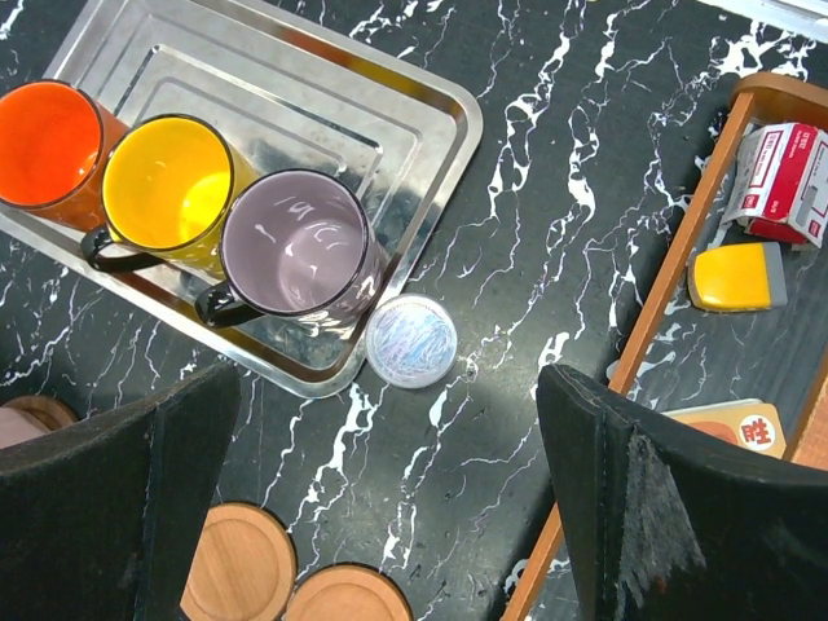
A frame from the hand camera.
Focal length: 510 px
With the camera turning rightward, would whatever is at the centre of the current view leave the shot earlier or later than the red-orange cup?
later
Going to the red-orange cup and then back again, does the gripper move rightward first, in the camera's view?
no
